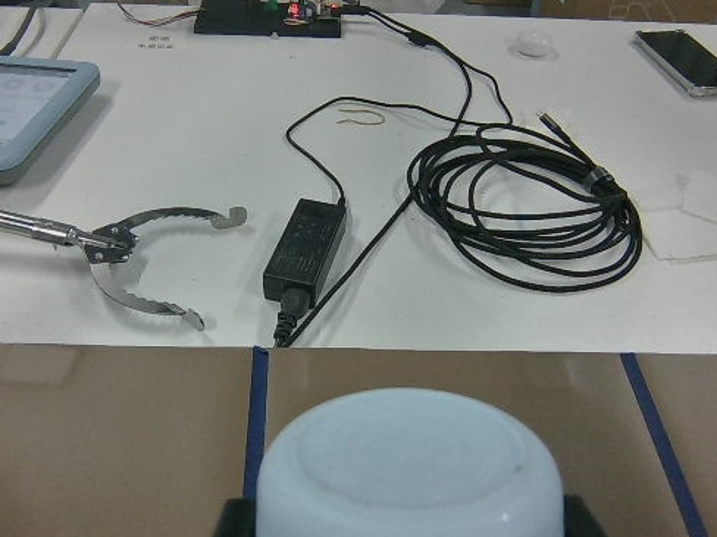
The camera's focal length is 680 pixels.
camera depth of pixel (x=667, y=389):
42.8 centimeters
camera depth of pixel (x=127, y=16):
94.5 centimeters
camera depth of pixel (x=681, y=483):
38.1 centimeters
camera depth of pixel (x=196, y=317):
54.1 centimeters
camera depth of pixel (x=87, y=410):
39.7 centimeters
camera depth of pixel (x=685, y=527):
36.3 centimeters
